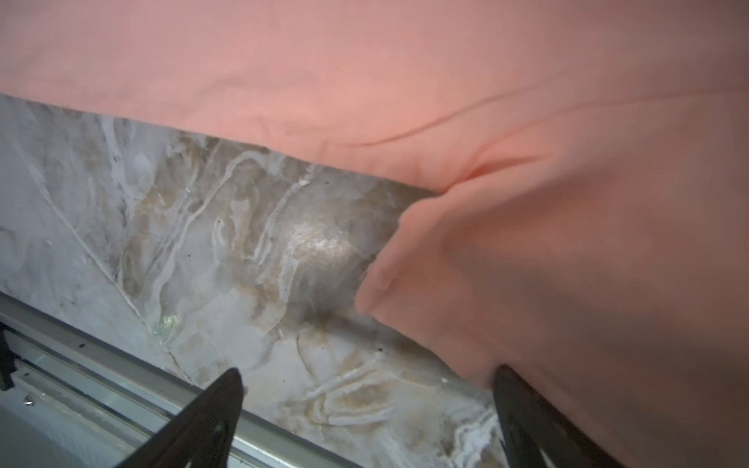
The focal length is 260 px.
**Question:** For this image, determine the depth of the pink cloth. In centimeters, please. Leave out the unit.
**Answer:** 7.4

